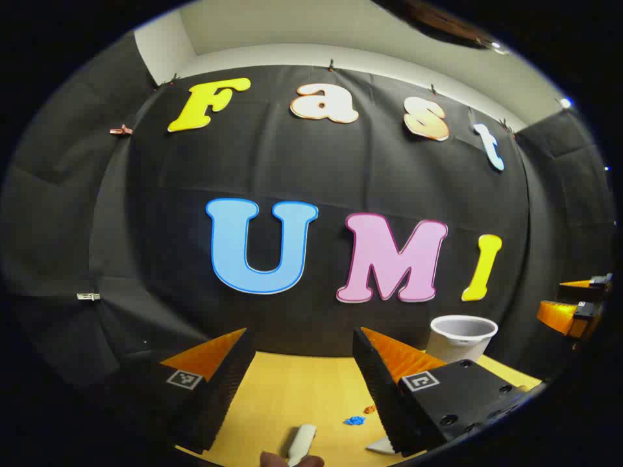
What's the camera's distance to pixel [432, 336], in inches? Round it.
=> 18 in from the camera.
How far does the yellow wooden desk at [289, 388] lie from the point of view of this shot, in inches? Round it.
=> It's 18 in away.
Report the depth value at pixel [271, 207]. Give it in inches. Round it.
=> 23 in, roughly.
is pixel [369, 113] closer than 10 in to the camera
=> no
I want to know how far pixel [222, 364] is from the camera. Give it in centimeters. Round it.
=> Approximately 8 cm.
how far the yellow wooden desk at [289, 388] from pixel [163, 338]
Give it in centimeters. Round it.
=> Close to 50 cm.
